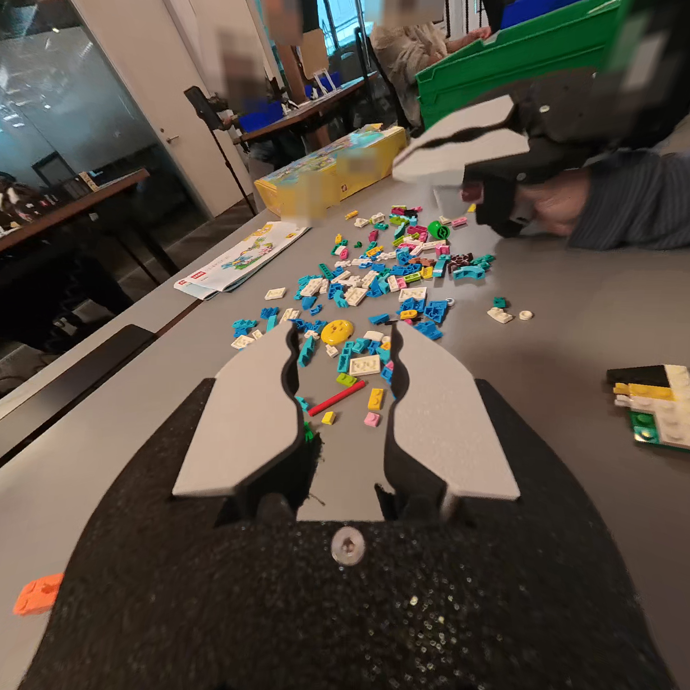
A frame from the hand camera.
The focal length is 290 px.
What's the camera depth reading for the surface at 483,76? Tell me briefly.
Estimated at 14.8 inches.
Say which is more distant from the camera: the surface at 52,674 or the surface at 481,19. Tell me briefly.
That's the surface at 481,19.
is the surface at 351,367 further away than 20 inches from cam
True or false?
false
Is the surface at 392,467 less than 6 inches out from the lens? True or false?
true
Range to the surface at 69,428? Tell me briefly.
Maybe 11.8 inches.
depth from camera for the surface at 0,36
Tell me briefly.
91.1 inches.
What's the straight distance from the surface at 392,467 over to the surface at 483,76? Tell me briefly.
Roughly 20.2 inches in a straight line.
